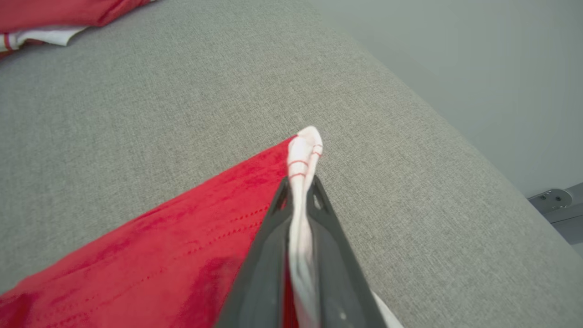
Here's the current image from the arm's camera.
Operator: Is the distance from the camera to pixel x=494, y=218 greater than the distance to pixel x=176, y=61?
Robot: no
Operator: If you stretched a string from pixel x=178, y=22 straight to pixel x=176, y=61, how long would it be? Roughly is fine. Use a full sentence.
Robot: The vector from pixel x=178, y=22 to pixel x=176, y=61 has a length of 3 inches.
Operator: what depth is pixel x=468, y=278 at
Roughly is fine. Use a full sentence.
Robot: The z-distance from the camera to pixel x=468, y=278 is 6 inches.
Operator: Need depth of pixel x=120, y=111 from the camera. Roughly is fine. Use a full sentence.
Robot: From where the picture was taken, pixel x=120, y=111 is about 7 inches away.
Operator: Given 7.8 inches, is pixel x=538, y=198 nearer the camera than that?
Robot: no
